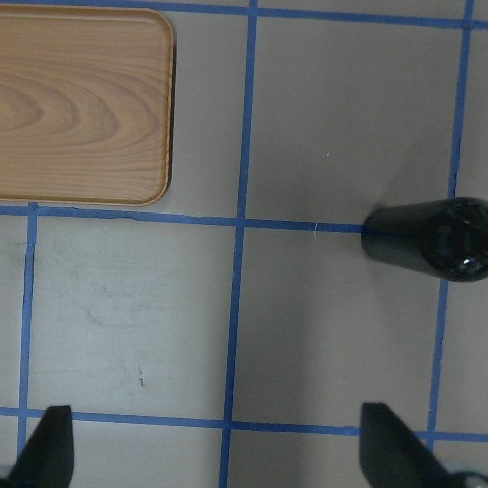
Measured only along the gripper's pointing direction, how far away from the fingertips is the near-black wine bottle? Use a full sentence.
The remaining forward travel before the fingers are even with the near-black wine bottle is 223 mm.
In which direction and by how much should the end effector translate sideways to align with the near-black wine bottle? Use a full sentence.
The lateral shift required before the jaws line up with the near-black wine bottle is 207 mm to the right.
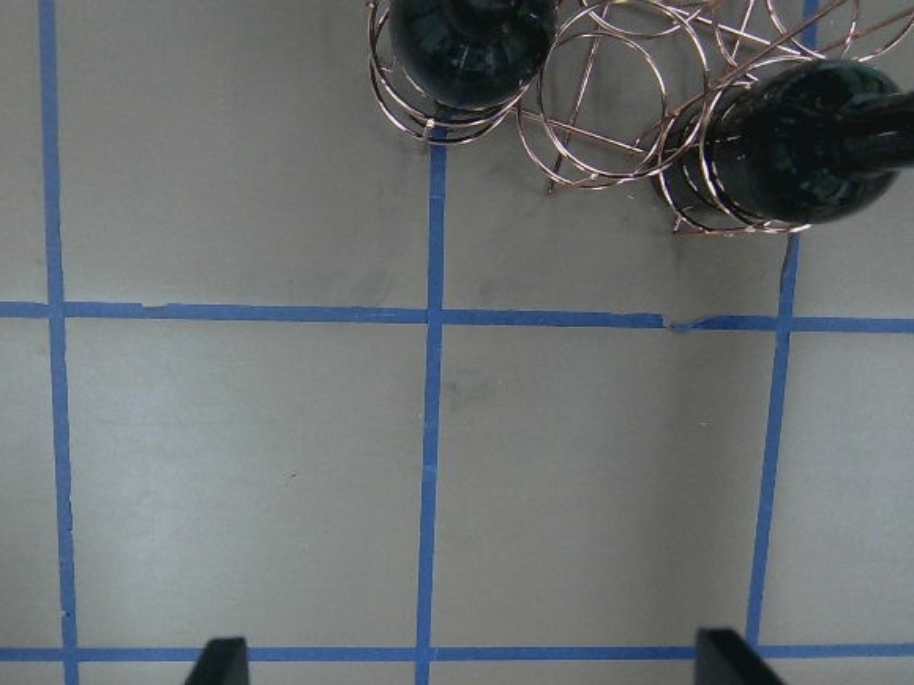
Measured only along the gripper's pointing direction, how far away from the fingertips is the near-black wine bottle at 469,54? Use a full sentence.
The remaining forward travel before the fingers are even with the near-black wine bottle at 469,54 is 149 mm.
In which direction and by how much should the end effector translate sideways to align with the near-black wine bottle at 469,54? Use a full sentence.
The lateral shift required before the jaws line up with the near-black wine bottle at 469,54 is 10 mm to the right.
